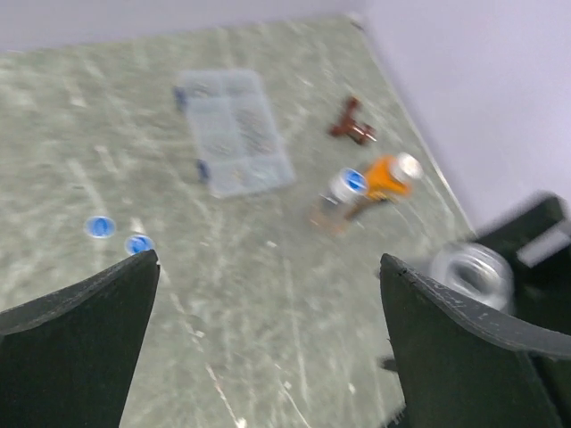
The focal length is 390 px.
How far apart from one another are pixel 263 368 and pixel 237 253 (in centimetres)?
16.3

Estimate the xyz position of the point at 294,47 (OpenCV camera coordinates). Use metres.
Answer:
(0.018, -0.323, 0.748)

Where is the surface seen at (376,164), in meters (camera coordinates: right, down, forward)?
(0.116, -0.063, 0.488)

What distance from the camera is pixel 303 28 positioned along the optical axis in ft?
2.551

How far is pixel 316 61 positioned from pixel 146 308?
720 mm

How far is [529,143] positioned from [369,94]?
0.315 meters

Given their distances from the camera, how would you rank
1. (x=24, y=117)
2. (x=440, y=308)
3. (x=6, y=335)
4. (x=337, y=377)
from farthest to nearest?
(x=337, y=377)
(x=24, y=117)
(x=440, y=308)
(x=6, y=335)

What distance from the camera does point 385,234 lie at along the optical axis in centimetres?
70.0

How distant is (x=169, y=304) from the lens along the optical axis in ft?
1.629

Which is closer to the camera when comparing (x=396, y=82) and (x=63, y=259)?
(x=63, y=259)

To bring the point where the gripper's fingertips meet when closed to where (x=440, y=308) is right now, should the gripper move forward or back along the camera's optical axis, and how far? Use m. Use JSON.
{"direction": "back", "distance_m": 0.058}

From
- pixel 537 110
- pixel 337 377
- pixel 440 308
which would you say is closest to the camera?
pixel 440 308

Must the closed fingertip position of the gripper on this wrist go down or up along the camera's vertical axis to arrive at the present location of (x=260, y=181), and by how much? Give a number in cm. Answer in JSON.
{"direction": "up", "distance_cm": 6.7}

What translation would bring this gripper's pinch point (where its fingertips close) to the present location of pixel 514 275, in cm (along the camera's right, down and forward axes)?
(15.3, 2.1, 9.6)

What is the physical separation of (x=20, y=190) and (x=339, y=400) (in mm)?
510

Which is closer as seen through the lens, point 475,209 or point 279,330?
point 279,330

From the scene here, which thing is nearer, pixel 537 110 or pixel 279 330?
pixel 279 330

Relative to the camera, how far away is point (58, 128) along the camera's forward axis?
1.658 feet

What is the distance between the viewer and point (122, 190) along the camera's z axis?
20.36 inches

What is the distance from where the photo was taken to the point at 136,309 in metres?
0.126

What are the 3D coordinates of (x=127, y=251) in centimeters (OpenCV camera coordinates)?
(-20.4, 4.9, 49.4)

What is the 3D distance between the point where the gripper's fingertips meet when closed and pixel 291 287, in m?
0.442

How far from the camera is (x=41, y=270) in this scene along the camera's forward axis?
0.446 meters

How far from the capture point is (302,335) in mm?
564

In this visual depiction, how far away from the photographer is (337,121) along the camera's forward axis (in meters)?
0.735

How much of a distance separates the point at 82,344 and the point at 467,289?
224 mm

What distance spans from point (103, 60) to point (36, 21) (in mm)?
91
